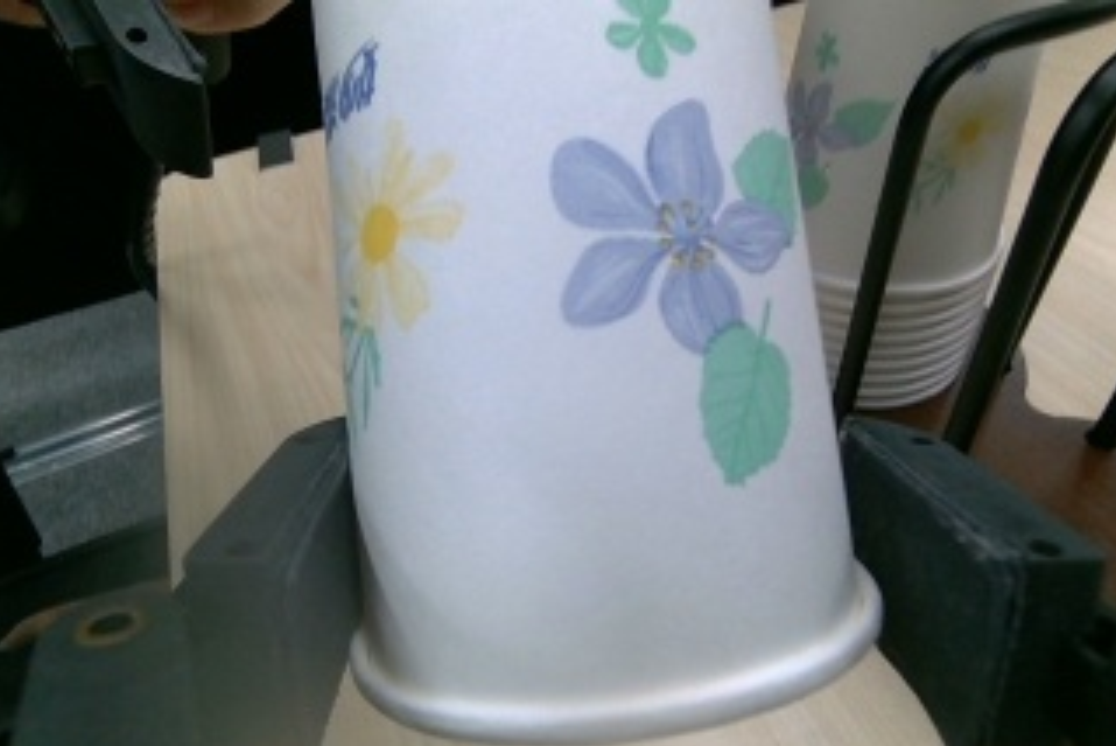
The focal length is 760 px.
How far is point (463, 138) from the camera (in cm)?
6.1
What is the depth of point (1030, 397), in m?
0.249
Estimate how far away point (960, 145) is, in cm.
18.2
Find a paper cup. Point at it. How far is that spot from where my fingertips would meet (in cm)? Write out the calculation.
Where the fingertips would meet: at (601, 463), depth ≈ 11.2 cm
Paper cup: at (620, 593), depth ≈ 5.7 cm
Ahead = object depth - fingertip depth = 5.7 - 11.2 = -5.5 cm
Right of the fingertips ≈ -0.3 cm
Down from the fingertips ≈ 0.7 cm
Total distance = √(ahead² + right² + down²) = √((-5.5)² + (-0.3)² + 0.7²) = 5.6 cm
